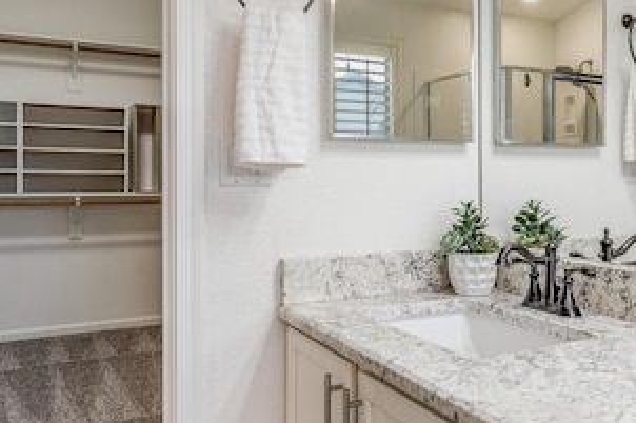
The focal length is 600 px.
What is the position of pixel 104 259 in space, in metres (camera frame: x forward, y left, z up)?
(5.02, 1.55, -0.34)

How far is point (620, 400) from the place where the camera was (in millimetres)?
793

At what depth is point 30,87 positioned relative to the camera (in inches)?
186

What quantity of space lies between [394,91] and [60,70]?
3.83m

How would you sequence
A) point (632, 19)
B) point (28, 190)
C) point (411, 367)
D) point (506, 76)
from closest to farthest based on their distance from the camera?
point (411, 367)
point (632, 19)
point (506, 76)
point (28, 190)

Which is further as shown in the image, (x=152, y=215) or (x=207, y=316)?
(x=152, y=215)

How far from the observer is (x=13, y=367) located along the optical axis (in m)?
4.17

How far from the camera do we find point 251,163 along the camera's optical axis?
1411 millimetres

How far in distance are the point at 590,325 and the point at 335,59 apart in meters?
0.90

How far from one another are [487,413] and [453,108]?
107 cm

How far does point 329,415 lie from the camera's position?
1272 millimetres

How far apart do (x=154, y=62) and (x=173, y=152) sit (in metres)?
3.70

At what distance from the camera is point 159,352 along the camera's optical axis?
14.2 feet

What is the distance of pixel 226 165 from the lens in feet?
4.92

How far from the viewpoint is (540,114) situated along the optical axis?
163 cm

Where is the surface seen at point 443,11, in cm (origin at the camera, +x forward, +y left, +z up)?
(165, -36, 58)

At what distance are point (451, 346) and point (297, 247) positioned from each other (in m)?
0.46

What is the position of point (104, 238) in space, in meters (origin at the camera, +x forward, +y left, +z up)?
(5.02, 1.56, -0.18)

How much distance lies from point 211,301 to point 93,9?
4.09 metres

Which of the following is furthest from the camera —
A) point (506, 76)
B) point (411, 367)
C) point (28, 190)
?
point (28, 190)

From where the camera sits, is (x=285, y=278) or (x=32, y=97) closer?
(x=285, y=278)

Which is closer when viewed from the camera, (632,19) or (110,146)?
(632,19)

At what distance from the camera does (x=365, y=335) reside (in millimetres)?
1211
